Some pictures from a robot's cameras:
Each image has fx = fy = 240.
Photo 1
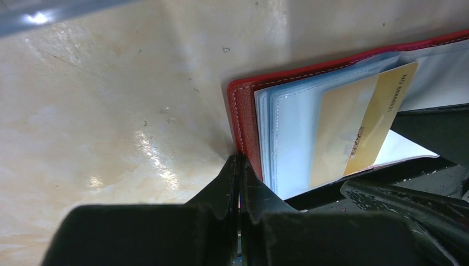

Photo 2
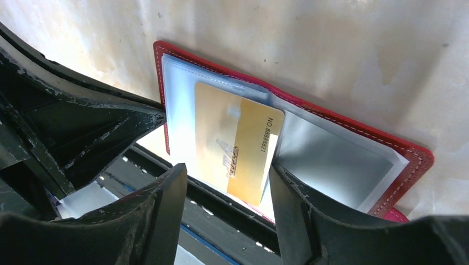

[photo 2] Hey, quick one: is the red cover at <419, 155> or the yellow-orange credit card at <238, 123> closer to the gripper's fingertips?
the yellow-orange credit card

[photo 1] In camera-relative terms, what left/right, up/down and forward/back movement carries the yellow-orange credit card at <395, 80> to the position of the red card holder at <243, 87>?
left 7.8 centimetres, down 0.6 centimetres, back 1.0 centimetres

